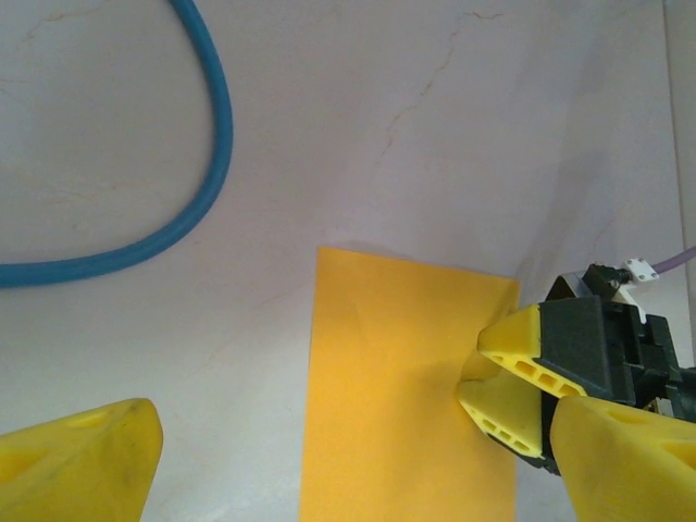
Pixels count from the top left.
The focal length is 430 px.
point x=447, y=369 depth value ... 11.8 in
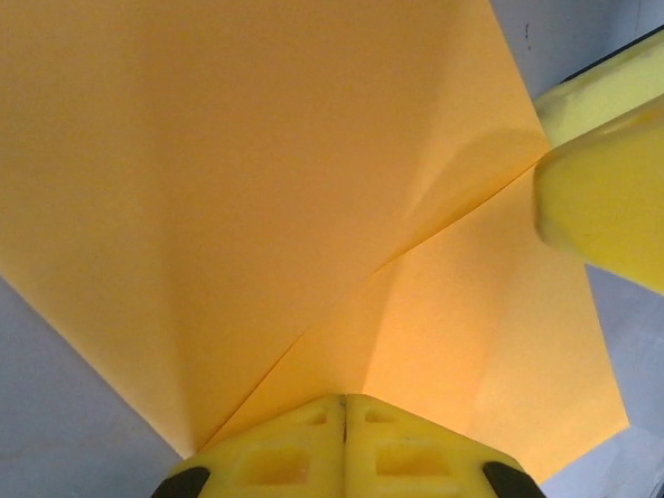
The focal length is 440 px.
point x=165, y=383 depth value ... 2.9 in
